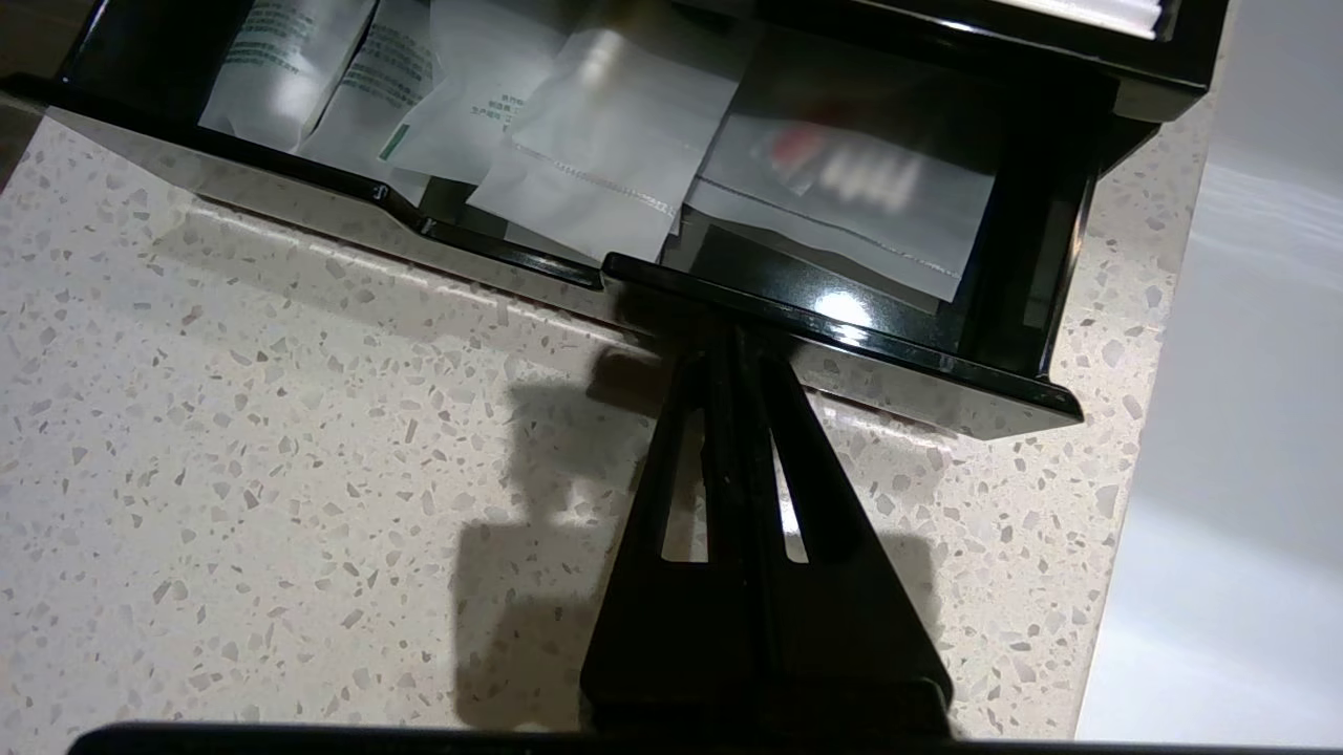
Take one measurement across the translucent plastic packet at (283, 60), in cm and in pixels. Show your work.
Real span ≈ 2.4 cm
Opposite edges: (234, 38), (335, 84)
Span in the image = √((335 − 234)² + (84 − 38)²) = 111 px
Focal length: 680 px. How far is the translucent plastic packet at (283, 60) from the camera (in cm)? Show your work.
Depth = focal length × real span / span in the image = 680 × 2.4 / 111 = 14.7 cm
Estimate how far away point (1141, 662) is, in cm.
27.9
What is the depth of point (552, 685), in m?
0.162
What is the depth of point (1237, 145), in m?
0.296
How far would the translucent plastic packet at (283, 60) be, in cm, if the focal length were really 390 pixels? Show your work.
Depth = focal length × real span / span in the image = 390 × 2.4 / 111 = 8.4 cm
